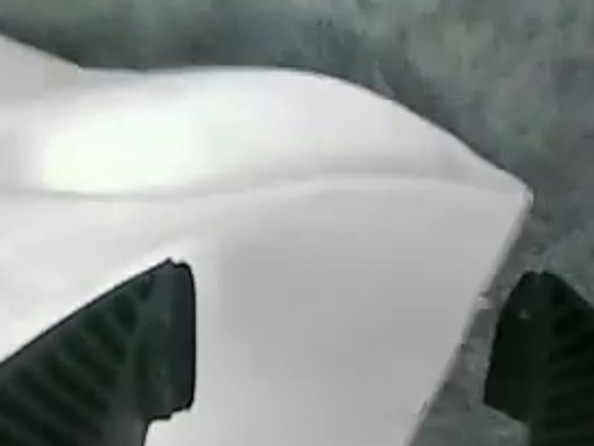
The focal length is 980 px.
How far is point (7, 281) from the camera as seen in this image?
0.450 ft

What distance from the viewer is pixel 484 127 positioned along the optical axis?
15.1cm

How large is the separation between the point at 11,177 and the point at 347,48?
0.051m

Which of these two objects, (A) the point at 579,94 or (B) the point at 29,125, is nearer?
(B) the point at 29,125

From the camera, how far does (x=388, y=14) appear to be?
0.143 meters

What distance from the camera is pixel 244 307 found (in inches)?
5.70

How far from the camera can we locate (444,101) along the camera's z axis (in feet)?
0.487

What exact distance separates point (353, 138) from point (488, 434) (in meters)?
0.059

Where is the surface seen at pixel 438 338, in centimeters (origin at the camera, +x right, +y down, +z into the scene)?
(2.2, 1.8, 15.3)

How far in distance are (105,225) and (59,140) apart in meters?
0.014

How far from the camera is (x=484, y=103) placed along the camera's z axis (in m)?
0.150

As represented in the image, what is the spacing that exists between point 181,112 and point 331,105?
0.022 metres

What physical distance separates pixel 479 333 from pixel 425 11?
2.00 inches

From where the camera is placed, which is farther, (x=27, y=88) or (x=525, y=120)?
(x=525, y=120)

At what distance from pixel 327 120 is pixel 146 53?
0.027 meters

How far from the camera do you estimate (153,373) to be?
0.118 meters

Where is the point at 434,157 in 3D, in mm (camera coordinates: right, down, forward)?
(20, -10, 145)

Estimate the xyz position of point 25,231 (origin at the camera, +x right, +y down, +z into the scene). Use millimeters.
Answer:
(-38, 1, 136)

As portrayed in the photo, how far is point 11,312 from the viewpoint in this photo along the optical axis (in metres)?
0.139

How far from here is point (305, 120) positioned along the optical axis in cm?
13.9

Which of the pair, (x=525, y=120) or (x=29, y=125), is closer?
(x=29, y=125)
